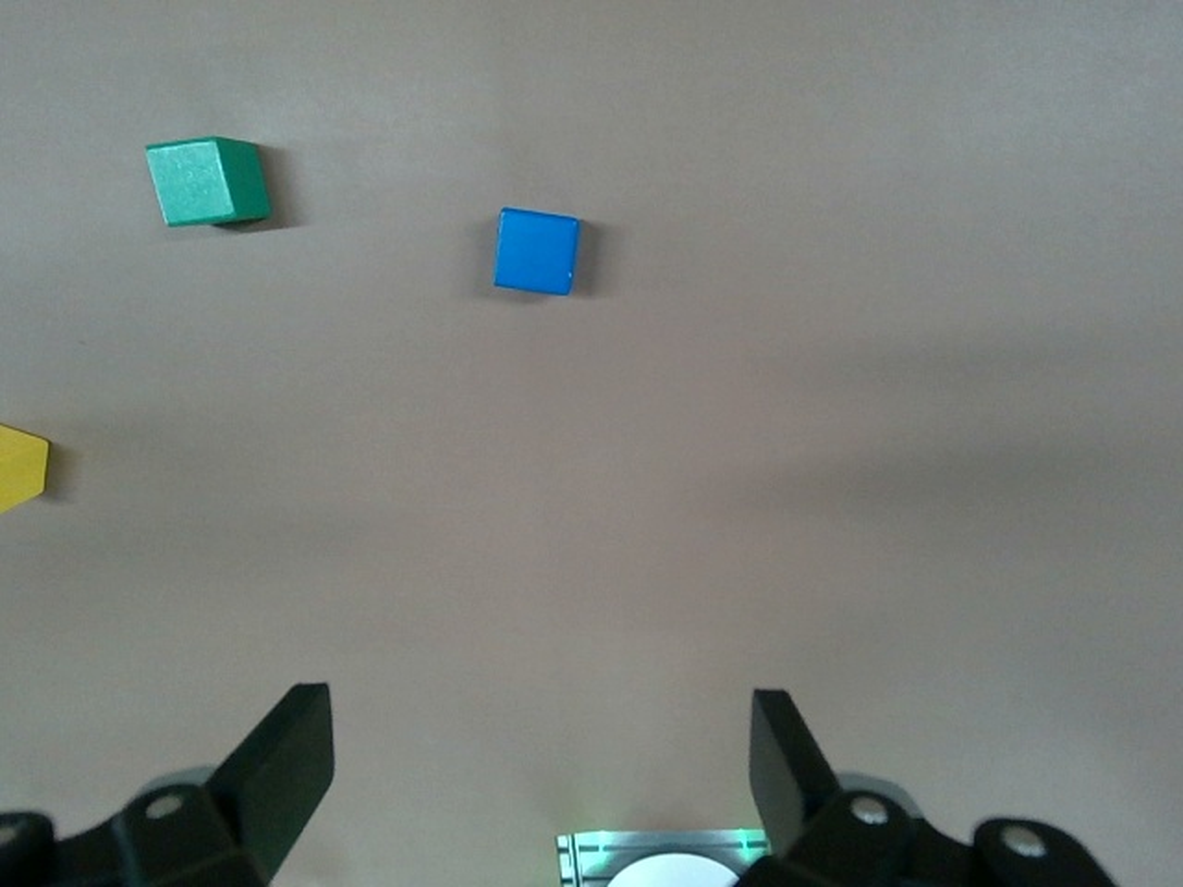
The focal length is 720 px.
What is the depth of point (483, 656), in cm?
60.8
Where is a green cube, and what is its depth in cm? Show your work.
Pixel: (207, 180)
Opposite edges: (203, 139), (214, 221)
Size in the image = √((214 - 203)² + (221 - 139)²) = 83 px
Physical size ≈ 5.0 cm
Depth = focal length × physical size / size in the image = 720 × 5.0 / 83 = 43.4 cm
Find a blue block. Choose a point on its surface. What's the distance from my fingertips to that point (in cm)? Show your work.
Where the fingertips would meet: pixel (549, 706), depth ≈ 16.4 cm
Blue block: pixel (536, 241), depth ≈ 46.2 cm
Forward = object depth - fingertip depth = 46.2 - 16.4 = 29.8 cm
Right of the fingertips ≈ -2.7 cm
Down from the fingertips ≈ -19.2 cm
Distance = √(forward² + right² + down²) = √(29.8² + (-2.7)² + (-19.2)²) = 35.6 cm
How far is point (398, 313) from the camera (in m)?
0.52
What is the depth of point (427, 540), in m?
0.58
